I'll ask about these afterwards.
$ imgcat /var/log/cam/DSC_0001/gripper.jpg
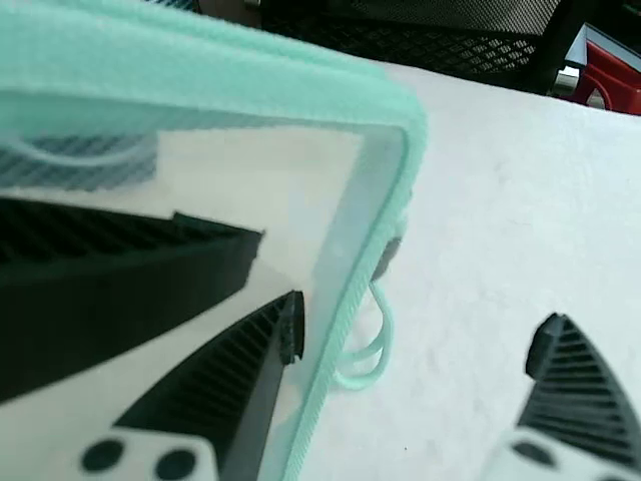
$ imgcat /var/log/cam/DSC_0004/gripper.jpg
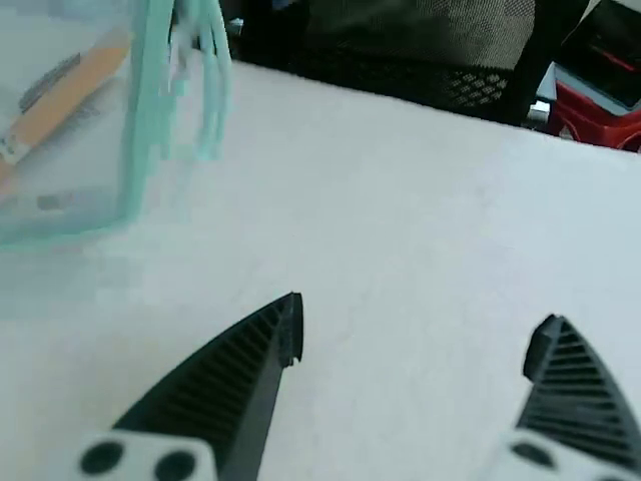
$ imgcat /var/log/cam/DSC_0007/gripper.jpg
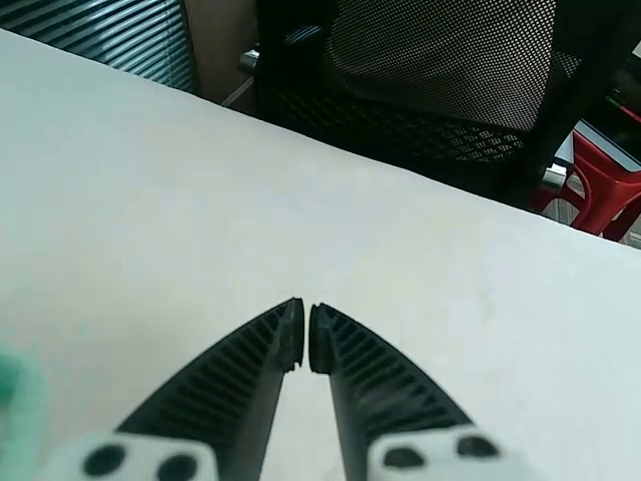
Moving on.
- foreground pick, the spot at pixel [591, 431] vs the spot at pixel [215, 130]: the spot at pixel [591, 431]
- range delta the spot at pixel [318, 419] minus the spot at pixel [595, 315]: -0.069 metres
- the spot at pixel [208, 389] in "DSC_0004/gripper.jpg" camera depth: 0.092 metres
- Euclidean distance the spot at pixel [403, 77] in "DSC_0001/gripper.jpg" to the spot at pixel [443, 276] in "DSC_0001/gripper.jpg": 0.212 metres
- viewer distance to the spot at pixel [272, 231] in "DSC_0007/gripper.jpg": 0.353 metres
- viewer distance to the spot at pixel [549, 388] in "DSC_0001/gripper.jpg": 0.094 metres
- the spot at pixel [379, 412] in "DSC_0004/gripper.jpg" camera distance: 0.242 metres
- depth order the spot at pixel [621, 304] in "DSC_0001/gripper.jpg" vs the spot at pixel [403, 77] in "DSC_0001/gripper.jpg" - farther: the spot at pixel [403, 77] in "DSC_0001/gripper.jpg"
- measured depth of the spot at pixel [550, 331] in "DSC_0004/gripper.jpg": 0.114 metres
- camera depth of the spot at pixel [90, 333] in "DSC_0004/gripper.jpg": 0.268 metres
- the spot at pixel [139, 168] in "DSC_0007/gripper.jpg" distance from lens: 0.384 metres
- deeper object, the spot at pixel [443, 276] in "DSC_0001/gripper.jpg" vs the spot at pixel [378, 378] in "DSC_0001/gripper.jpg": the spot at pixel [443, 276] in "DSC_0001/gripper.jpg"
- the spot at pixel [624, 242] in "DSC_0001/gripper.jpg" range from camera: 0.311 metres
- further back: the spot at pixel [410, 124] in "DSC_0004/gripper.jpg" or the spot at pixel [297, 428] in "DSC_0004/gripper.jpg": the spot at pixel [410, 124] in "DSC_0004/gripper.jpg"
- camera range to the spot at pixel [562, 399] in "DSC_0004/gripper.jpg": 0.091 metres
